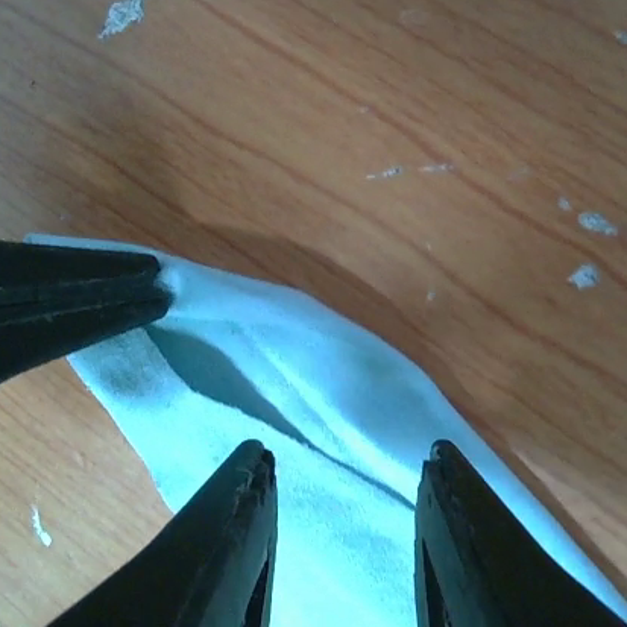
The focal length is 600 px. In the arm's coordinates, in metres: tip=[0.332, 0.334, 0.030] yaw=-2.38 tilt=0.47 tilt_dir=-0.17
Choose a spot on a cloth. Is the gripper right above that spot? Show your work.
Cloth: pixel (249, 360)
Where the gripper would land: (371, 425)
Error right in the image ≈ -0.025 m
Error up in the image ≈ 0.011 m
Image right, in the arm's axes = (cos(yaw), sin(yaw)) = (cos(-2.38), sin(-2.38)) = (-0.724, -0.690)
Image up, in the arm's axes = (-sin(yaw), cos(yaw)) = (0.690, -0.724)
Move = error right × image right + error up × image up = -0.025 × (-0.724, -0.690) + 0.011 × (0.690, -0.724) = (0.026, 0.009) m
New position = tip + move = (0.332, 0.334) + (0.026, 0.009) = (0.358, 0.343) m
Distance to move = √(0.026² + 0.009²) = 0.028 m
Lined up (within 0.02 m)? 0.028 ≥ 0.02, so no
